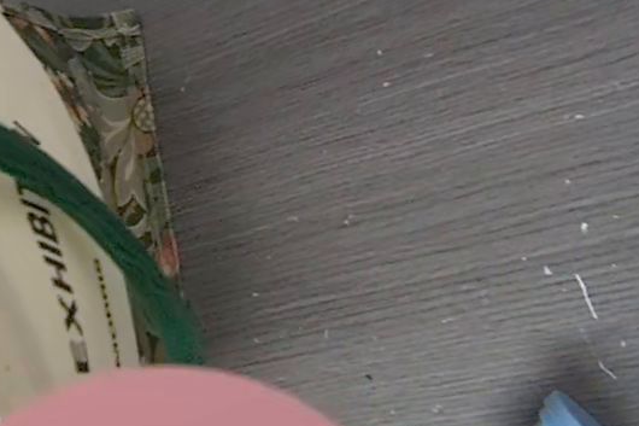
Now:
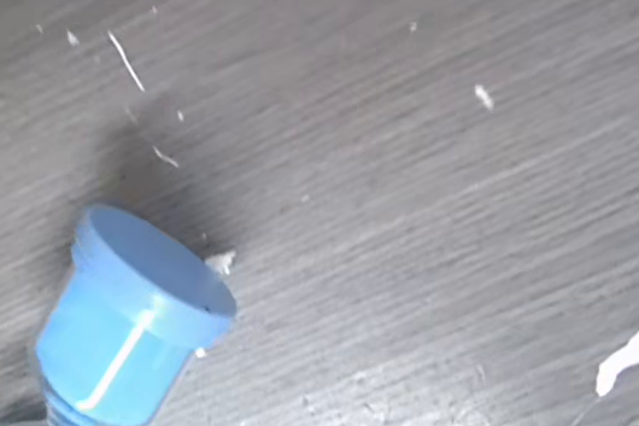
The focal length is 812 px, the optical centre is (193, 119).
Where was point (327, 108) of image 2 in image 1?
out of view
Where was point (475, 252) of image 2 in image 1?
out of view
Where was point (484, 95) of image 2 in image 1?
out of view
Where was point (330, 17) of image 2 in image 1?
out of view
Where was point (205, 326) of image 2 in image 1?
out of view
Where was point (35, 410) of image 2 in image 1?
out of view
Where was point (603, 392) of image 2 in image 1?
out of view
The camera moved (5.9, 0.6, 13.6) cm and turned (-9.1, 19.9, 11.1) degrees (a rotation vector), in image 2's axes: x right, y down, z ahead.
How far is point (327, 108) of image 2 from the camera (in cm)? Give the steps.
In image 1: out of view, so can't triangulate
Depth ≈ 21.2 cm
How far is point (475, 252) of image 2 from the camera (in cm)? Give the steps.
In image 1: out of view, so can't triangulate
Depth ≈ 20.9 cm
